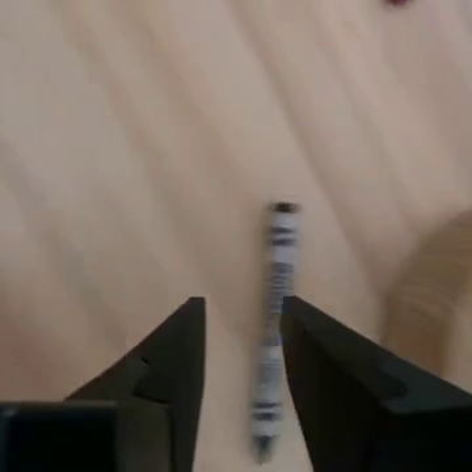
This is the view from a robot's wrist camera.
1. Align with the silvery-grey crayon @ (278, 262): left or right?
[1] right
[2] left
1
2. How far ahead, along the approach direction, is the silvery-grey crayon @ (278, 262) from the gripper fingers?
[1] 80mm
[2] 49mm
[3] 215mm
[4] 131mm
2
